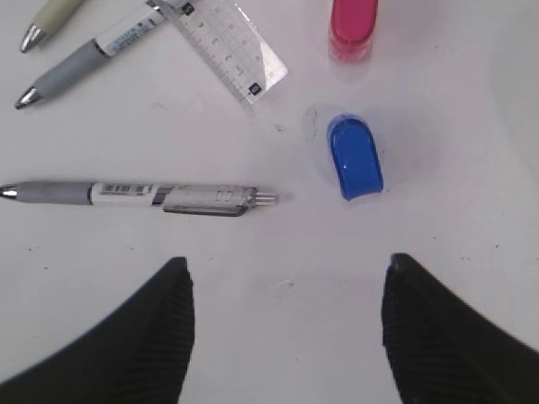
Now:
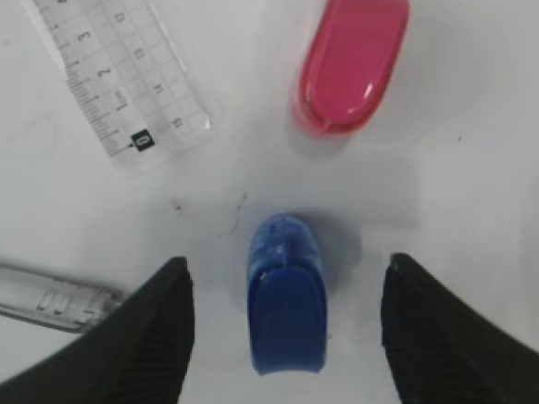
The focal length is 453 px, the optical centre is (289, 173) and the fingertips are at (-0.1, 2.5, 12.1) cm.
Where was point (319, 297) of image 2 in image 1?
[369, 138]
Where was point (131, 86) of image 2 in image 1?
[243, 61]
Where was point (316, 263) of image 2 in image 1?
[363, 121]
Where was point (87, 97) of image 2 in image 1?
[222, 73]
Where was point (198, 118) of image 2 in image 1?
[281, 69]
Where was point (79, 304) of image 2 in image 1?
[237, 195]
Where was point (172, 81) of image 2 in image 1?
[264, 52]
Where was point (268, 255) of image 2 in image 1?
[336, 123]
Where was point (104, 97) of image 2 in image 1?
[230, 71]
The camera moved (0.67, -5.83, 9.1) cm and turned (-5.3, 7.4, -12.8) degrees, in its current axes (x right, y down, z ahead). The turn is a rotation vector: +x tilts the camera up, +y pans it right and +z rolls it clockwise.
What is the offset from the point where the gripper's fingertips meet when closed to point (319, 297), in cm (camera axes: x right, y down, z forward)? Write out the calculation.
Match in image 1: (369, 138)
Lens distortion: small
Corrected for the turn = (369, 138) rotated by (5.3, -7.4, 12.8) degrees = (321, 109)
Disparity in y = 109 − 297 = -188 px
Pixels from centre = 109 − 173 = -64 px
Depth = (focal length × move down − pixels from centre × move ahead) / disparity = (453 × (-5.83) − (-64) × 9.1) / (-188) = (-2640.99 − (-582.4)) / (-188) = -2058.59 / (-188) = 10.9 cm
Right of the camera = (x − centre x) × depth / focal length = (319 − 289) × 10.9 / 453 = 0.7 cm
Down from the camera = (y − centre y) × depth / focal length = (297 − 173) × 10.9 / 453 = 3.0 cm
From the fingertips = (right, down, depth) − fingertips = (0.7, 3.0, 10.9) − (-0.1, 2.5, 12.1) = (0.8, 0.5, -1.2) cm
Between the fingers? yes
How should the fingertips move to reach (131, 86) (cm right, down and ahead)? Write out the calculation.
Match in image 1: (243, 61)
Lens distortion: small
Corrected for the turn = (243, 61) rotated by (5.3, -7.4, 12.8) degrees = (213, -1)
Disparity in y = -1 − 86 = -87 px
Pixels from centre = -1 − 173 = -174 px
Depth = (focal length × move down − pixels from centre × move ahead) / disparity = (453 × (-5.83) − (-174) × 9.1) / (-87) = (-2640.99 − (-1583.4)) / (-87) = -1057.59 / (-87) = 12.2 cm
Right of the camera = (x − centre x) × depth / focal length = (131 − 289) × 12.2 / 453 = -4.3 cm
Down from the camera = (y − centre y) × depth / focal length = (86 − 173) × 12.2 / 453 = -2.3 cm
From the fingertips = (right, down, depth) − fingertips = (-4.3, -2.3, 12.2) − (-0.1, 2.5, 12.1) = (-4.2, -4.8, 0.1) cm
Between the fingers? no
